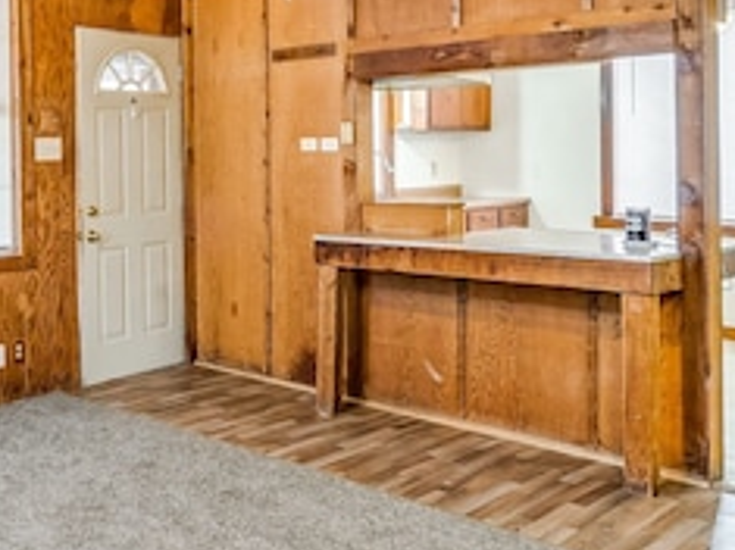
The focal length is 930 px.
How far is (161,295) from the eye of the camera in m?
5.94

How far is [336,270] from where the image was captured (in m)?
5.11

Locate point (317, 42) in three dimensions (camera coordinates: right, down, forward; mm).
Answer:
(-298, -1357, 5318)

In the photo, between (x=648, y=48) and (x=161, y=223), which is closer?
(x=648, y=48)

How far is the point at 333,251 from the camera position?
5086 millimetres

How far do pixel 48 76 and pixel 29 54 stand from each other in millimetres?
181

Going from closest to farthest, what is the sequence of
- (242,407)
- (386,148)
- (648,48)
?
(648,48)
(242,407)
(386,148)

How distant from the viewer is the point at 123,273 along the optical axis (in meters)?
5.67

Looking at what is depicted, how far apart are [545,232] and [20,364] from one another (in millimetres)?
2987

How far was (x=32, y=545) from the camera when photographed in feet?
10.8

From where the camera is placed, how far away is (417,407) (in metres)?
5.24

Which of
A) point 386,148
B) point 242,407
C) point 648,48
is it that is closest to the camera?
point 648,48

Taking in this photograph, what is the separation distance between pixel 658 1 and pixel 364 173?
1.82m

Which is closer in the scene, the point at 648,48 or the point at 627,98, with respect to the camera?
the point at 648,48

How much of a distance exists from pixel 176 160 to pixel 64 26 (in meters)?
1.20

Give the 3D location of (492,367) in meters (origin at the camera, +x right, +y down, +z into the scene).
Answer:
(0.57, 0.43, 4.95)

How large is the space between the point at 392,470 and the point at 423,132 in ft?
13.2

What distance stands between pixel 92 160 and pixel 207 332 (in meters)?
1.40

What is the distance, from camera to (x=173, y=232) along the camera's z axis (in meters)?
5.96

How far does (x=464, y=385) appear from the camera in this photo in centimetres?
507

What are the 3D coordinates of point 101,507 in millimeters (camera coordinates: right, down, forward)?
(-1062, 913, 3680)

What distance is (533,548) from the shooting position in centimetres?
359

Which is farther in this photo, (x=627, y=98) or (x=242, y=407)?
(x=627, y=98)
